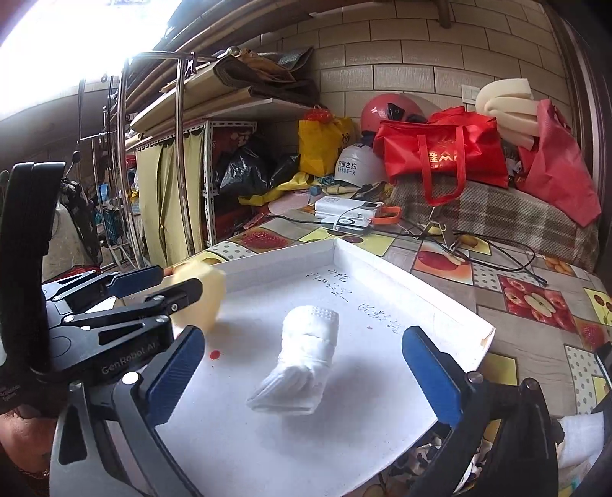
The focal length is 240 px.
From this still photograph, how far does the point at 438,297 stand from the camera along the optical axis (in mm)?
209

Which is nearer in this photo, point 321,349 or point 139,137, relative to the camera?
point 321,349

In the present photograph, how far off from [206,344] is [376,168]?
2.499 feet

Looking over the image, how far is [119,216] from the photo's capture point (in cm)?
221.6

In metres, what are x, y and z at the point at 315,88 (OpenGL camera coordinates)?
(0.057, 0.823, -0.916)

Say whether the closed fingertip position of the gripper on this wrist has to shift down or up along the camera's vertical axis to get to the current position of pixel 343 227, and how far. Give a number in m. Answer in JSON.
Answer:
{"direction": "up", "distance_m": 0.102}

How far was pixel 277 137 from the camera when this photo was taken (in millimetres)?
1098

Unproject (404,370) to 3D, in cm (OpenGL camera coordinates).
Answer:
(8.7, -9.5, -17.4)

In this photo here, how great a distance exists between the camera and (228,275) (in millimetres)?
265

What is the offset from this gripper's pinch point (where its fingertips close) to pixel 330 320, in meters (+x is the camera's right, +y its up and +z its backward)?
(0.018, -0.006, -0.032)

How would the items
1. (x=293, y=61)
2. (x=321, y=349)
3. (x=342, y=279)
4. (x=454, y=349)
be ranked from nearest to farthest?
1. (x=321, y=349)
2. (x=454, y=349)
3. (x=342, y=279)
4. (x=293, y=61)

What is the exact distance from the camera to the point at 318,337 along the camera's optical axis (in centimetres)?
15.1

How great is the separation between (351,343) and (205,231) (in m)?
0.993

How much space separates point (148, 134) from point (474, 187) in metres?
1.636

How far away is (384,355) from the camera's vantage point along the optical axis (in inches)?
7.51

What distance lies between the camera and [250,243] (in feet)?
1.351

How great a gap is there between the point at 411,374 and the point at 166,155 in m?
1.437

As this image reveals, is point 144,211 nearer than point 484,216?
No

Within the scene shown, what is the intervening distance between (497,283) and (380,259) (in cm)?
21.9

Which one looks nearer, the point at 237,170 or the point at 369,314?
the point at 369,314

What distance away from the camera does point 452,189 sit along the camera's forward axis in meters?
0.517

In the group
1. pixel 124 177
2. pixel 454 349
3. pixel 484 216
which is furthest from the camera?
pixel 124 177

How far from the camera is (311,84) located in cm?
89.1

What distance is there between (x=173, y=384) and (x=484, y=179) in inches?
28.90

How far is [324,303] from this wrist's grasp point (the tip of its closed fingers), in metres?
0.135

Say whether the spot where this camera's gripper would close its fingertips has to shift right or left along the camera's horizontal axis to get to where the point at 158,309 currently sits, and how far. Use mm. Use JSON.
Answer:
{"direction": "left", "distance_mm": 87}

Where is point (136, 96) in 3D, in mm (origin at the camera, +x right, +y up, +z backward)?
(-1410, 1378, -1250)
